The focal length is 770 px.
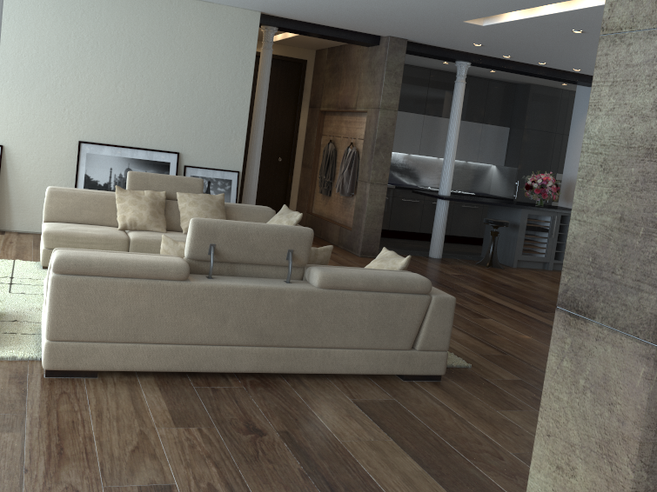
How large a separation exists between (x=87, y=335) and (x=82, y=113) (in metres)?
5.31

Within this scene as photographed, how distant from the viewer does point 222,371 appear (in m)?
4.67

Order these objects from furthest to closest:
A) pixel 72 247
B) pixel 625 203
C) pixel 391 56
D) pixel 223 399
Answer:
pixel 391 56 → pixel 72 247 → pixel 223 399 → pixel 625 203

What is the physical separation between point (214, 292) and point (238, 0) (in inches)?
211

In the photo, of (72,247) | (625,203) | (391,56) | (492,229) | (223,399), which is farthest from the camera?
(492,229)

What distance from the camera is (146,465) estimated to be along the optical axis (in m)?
3.41

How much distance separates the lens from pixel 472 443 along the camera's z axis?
13.7 feet

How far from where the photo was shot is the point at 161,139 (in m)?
9.36

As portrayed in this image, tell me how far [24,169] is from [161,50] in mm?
2112

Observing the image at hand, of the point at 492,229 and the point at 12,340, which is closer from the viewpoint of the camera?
the point at 12,340

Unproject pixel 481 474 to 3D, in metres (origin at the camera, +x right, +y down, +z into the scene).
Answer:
(0.74, 1.11, 3.80)

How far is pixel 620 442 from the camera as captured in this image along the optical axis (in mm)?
2547

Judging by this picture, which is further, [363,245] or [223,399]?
[363,245]

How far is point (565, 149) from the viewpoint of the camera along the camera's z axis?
1414 centimetres

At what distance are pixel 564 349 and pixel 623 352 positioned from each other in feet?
0.98

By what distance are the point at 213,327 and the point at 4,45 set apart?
566cm

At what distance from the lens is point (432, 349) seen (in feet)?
16.9

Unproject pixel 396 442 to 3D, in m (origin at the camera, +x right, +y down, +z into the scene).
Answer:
(0.35, 1.02, 4.07)

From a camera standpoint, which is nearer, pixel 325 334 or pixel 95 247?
pixel 325 334

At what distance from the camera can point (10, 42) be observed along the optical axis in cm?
859

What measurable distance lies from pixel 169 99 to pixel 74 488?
6.83 m

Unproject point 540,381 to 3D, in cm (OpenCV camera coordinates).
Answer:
(152, 97, 557)

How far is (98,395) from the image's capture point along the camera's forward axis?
4171 mm
